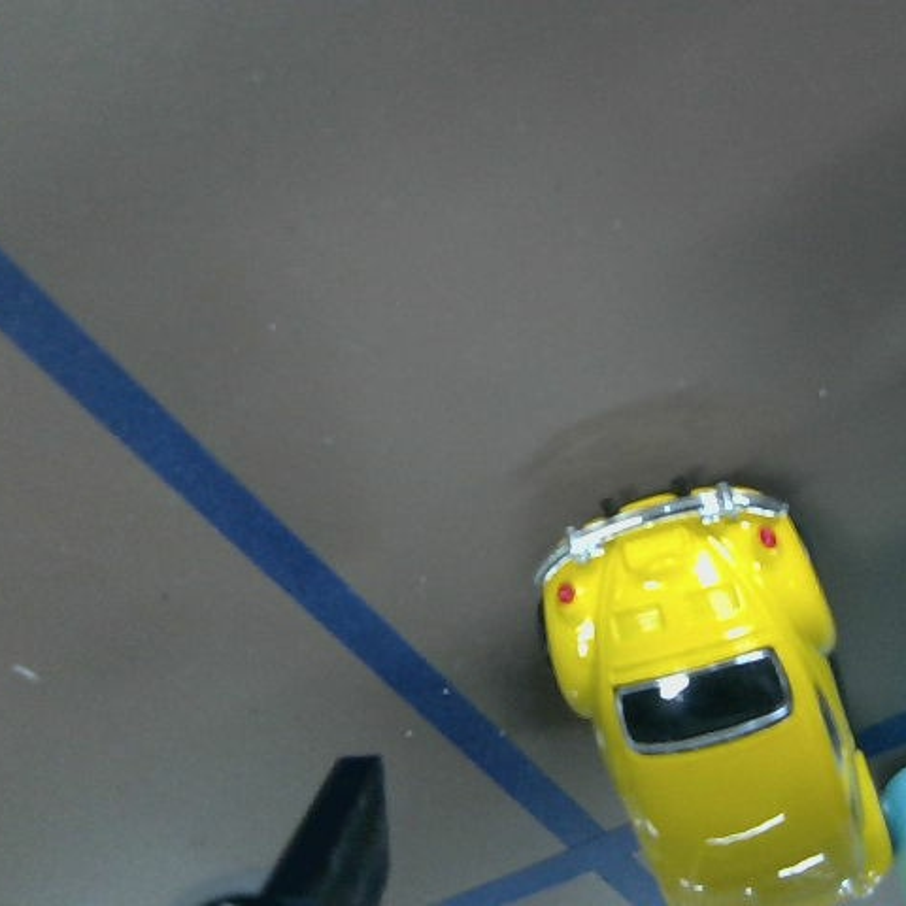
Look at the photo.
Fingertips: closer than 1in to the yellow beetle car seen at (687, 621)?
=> no
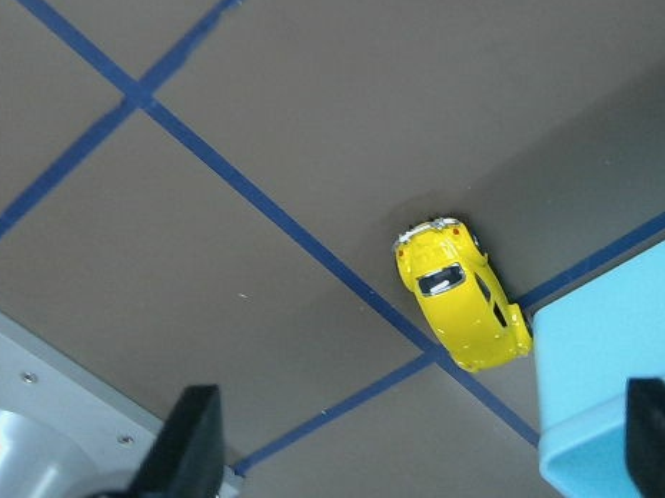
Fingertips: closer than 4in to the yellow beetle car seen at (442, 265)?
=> no
